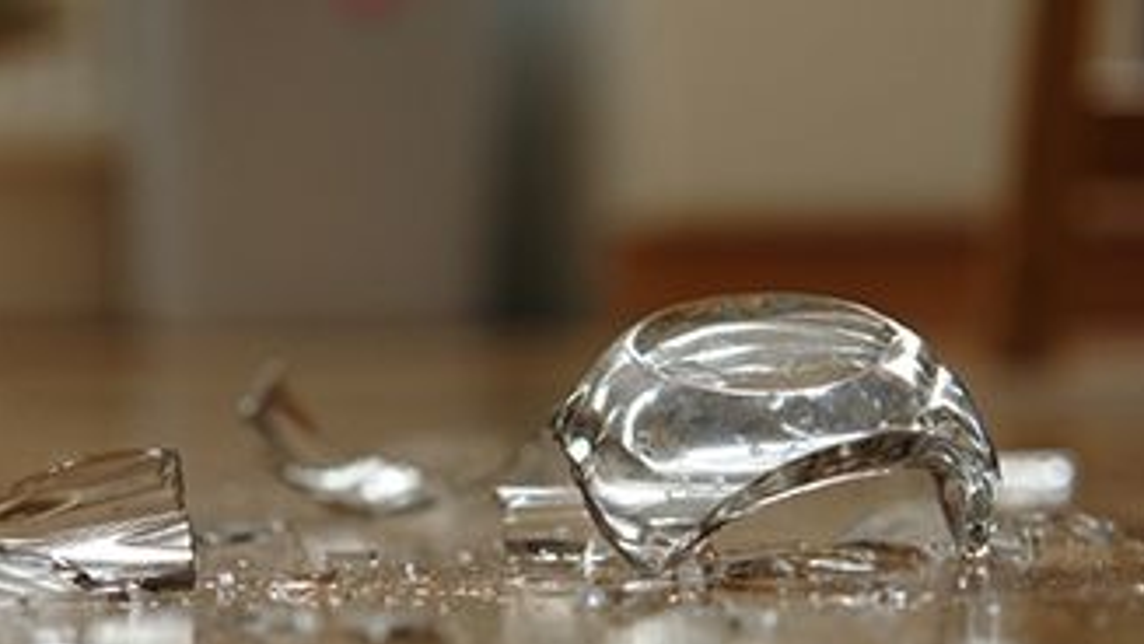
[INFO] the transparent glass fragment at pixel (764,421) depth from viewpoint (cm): 70.2
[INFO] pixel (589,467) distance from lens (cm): 70.6
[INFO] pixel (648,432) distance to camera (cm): 70.3
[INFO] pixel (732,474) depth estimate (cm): 70.0
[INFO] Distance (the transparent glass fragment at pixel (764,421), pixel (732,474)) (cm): 0.9
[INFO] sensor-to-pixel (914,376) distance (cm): 71.5
